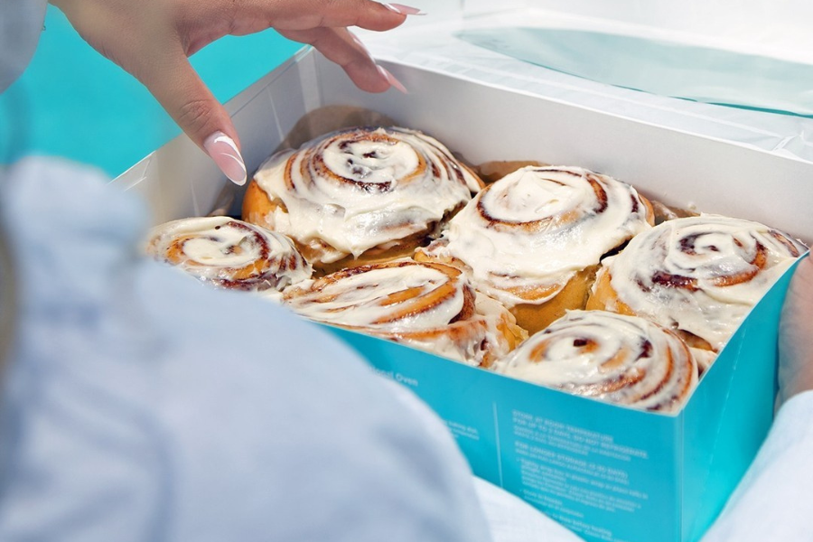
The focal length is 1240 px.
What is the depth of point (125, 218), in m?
0.305
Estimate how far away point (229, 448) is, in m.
0.303
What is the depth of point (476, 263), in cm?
57.8
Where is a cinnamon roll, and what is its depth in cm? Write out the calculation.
Location: (412, 308)
Edge pixels: (285, 290), (526, 333)
Size in pixels = sqrt((526 - 285)**2 + (333 - 290)**2) = 245 px
Actual size ~ 10.3 cm
Distance from the camera = focal length * actual size / size in pixels = 1240 * 10.3 / 245 = 52.1 cm
